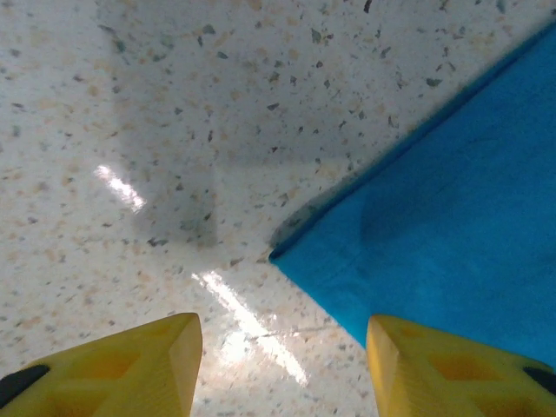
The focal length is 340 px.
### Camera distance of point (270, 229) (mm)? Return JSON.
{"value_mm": 110}

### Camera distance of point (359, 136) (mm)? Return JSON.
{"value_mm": 102}

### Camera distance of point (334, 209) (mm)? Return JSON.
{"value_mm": 108}

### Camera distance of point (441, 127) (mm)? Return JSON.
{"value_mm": 101}

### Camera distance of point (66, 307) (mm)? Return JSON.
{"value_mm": 116}

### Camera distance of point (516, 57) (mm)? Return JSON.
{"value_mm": 96}

